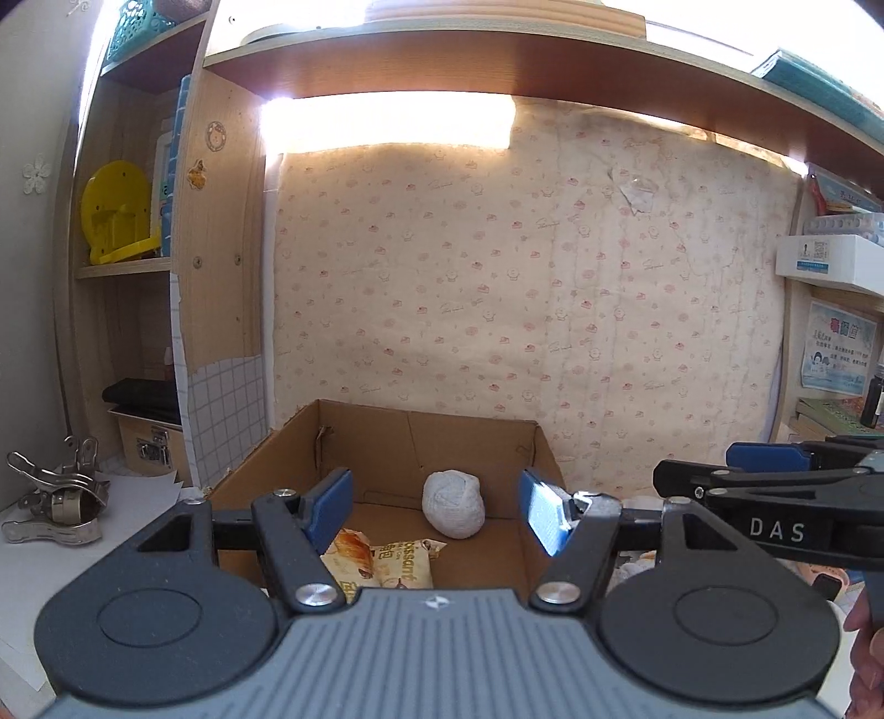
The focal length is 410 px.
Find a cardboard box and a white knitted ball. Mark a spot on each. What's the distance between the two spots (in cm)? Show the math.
Cardboard box: at (391, 450), depth ≈ 39.9 cm
White knitted ball: at (452, 503), depth ≈ 35.9 cm
Offset across the image ≈ 7.2 cm
Depth offset = 39.9 - 35.9 = 4.0 cm
Straight-line distance = √(offset across the image² + depth offset²) = √(7.2² + 4.0²) = 8.2 cm
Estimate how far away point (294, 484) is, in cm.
34.9
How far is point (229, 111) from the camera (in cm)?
29.9
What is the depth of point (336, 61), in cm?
26.6
